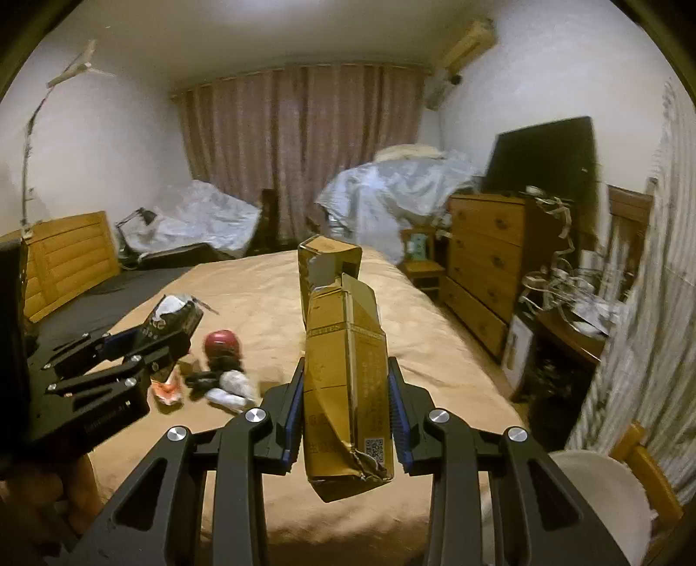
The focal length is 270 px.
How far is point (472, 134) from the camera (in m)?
1.891
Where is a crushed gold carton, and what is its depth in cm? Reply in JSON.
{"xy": [344, 370], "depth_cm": 9.7}
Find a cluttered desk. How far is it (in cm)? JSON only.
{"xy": [570, 331], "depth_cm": 75.3}
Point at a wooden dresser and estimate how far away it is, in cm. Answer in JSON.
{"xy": [487, 266], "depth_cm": 137.3}
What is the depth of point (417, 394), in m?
0.091
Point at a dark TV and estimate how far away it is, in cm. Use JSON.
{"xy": [544, 157], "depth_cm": 108.1}
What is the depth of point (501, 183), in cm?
147.2
